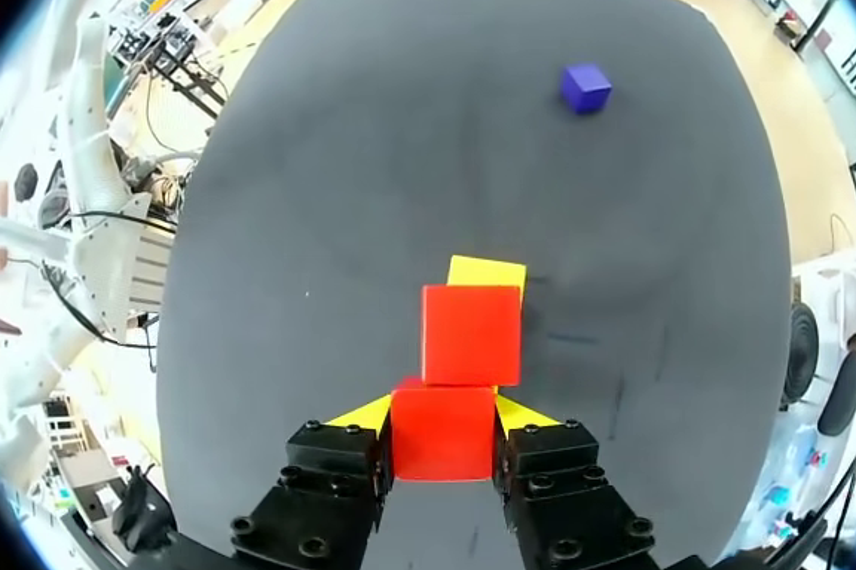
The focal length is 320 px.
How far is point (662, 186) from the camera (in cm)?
20.6
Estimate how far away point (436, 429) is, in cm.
8.6
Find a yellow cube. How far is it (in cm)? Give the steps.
Pixel: (488, 272)
Edge pixels: (449, 269), (525, 282)
Apparent size = √((525 − 449)² + (282 − 269)²) = 77 px
Physical size ≈ 3.0 cm
Depth = focal length × physical size ÷ apparent size = 320 × 3.0 ÷ 77 = 12.5 cm
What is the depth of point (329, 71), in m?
0.259
